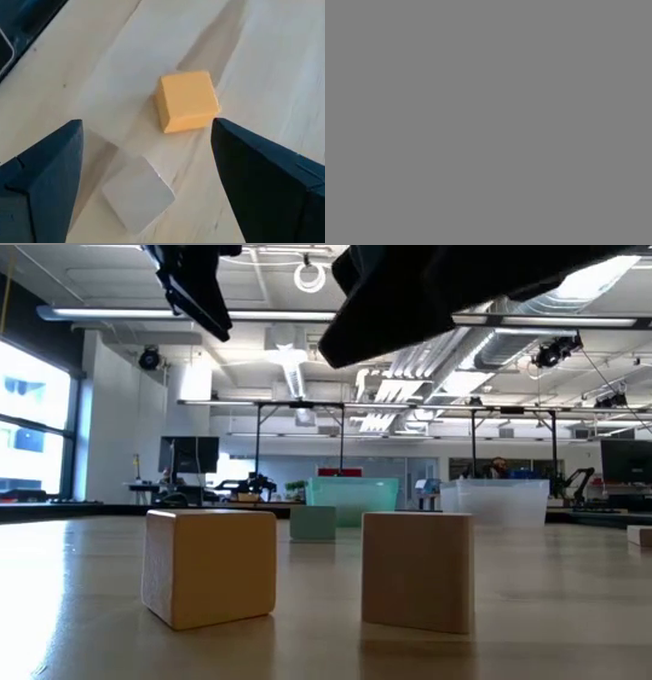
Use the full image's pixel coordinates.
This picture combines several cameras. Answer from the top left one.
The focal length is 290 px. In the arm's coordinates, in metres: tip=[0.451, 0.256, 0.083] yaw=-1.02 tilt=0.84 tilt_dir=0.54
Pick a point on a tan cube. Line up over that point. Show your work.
Tan cube: pixel (137, 190)
Where the gripper would land: (142, 161)
Gap right in the picture ≈ -0.002 m
Gap up in the picture ≈ -0.015 m
Picture right, in the arm's axes = (cos(yaw), sin(yaw)) = (cos(-1.02), sin(-1.02)) = (0.523, -0.852)
Picture up, in the arm's axes = (-sin(yaw), cos(yaw)) = (0.852, 0.523)
Move = gap right × picture right + gap up × picture up = -0.002 × (0.523, -0.852) + (-0.015) × (0.852, 0.523) = (-0.014, -0.006) m
Goal = tip + move = (0.451, 0.256) + (-0.014, -0.006) = (0.437, 0.250) m
Length of the move = √((-0.014)² + (-0.006)²) = 0.015 m
Lined up already (within 0.02 m)? 0.015 < 0.02, so yes
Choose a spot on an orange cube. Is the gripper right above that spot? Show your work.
Orange cube: pixel (187, 101)
Where the gripper would land: (142, 161)
Gap right in the picture ≈ 0.028 m
Gap up in the picture ≈ 0.036 m
Picture right, in the arm's axes = (cos(yaw), sin(yaw)) = (cos(-1.02), sin(-1.02)) = (0.523, -0.852)
Picture up, in the arm's axes = (-sin(yaw), cos(yaw)) = (0.852, 0.523)
Move = gap right × picture right + gap up × picture up = 0.028 × (0.523, -0.852) + 0.036 × (0.852, 0.523) = (0.045, -0.005) m
Goal = tip + move = (0.451, 0.256) + (0.045, -0.005) = (0.496, 0.251) m
Length of the move = √(0.045² + (-0.005)²) = 0.045 m
Lined up (within 0.02 m)? 0.045 ≥ 0.02, so no
